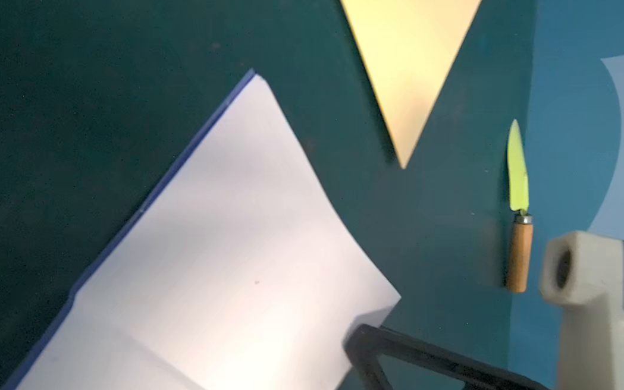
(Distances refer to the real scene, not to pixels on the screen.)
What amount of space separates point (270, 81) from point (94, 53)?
2.19 inches

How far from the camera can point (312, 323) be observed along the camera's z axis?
0.164m

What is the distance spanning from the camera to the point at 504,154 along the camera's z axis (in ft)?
1.305

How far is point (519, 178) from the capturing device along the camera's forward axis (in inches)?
16.97

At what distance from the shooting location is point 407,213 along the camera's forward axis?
22.5 cm

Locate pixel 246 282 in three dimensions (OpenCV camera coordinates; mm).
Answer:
(-22, 28, 132)

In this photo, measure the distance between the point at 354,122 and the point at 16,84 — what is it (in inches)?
4.87

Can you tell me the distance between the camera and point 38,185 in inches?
3.25

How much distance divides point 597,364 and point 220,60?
18.1 centimetres

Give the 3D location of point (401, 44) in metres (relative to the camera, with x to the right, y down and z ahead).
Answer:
(0.045, -0.070, 0.202)

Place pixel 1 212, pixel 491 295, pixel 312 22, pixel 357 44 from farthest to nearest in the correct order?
pixel 491 295 > pixel 357 44 > pixel 312 22 > pixel 1 212

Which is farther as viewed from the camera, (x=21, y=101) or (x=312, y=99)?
(x=312, y=99)

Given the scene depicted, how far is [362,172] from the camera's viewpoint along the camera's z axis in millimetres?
185

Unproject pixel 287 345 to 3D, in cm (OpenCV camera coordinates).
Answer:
(-0.9, 5.5, 15.2)

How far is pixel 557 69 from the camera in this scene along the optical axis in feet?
1.703

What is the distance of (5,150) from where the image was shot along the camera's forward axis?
0.256ft

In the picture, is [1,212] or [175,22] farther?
[175,22]

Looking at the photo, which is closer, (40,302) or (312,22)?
(40,302)

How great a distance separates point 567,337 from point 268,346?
144 millimetres

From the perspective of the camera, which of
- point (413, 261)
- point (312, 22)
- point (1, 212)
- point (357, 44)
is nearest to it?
point (1, 212)

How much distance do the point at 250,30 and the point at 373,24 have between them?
76mm

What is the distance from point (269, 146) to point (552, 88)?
1.701 ft

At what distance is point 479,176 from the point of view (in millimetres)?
332
